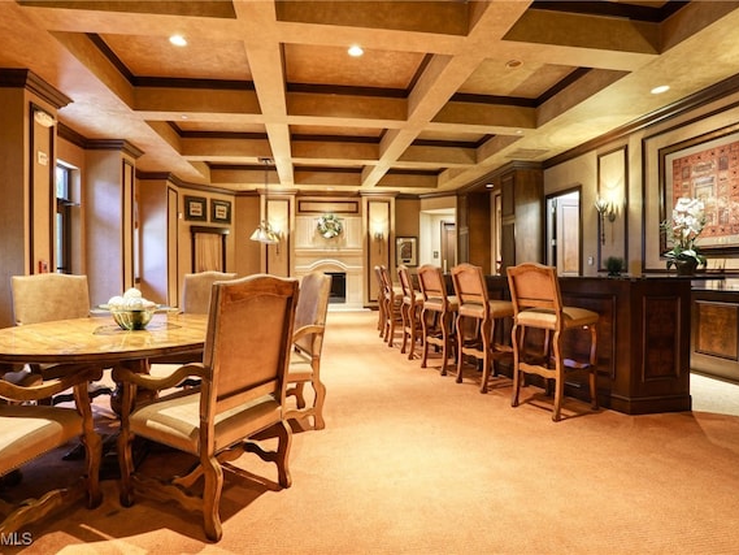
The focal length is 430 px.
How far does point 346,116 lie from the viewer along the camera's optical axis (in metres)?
5.42

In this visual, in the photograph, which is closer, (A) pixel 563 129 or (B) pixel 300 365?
(B) pixel 300 365

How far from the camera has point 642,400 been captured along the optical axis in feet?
9.90

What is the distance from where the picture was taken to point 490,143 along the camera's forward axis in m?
7.23

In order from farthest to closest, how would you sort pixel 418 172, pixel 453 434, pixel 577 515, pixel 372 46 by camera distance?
pixel 418 172, pixel 372 46, pixel 453 434, pixel 577 515

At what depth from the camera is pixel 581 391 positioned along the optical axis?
10.9 ft

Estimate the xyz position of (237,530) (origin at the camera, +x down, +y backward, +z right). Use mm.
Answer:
(989, -1648, -518)

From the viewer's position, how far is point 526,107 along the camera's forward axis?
19.1 feet

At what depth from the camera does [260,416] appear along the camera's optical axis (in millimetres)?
1817

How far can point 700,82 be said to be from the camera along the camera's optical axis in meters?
4.36

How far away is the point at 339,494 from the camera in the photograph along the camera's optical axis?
1.93 meters

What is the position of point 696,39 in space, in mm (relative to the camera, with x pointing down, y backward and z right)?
(-1951, -3564, 2684)

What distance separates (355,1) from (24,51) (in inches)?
109

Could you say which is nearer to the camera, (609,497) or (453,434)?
(609,497)

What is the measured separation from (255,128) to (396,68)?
9.65 feet

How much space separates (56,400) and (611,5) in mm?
5389

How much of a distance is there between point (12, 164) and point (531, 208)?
7235 mm

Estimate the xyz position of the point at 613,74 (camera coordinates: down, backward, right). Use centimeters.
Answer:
(-204, -435, 245)

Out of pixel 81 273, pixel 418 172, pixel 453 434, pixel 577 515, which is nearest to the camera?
pixel 577 515

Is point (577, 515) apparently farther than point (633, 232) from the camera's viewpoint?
No

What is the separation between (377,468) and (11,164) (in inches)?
164

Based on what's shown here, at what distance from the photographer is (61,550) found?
152 cm

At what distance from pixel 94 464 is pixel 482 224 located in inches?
372
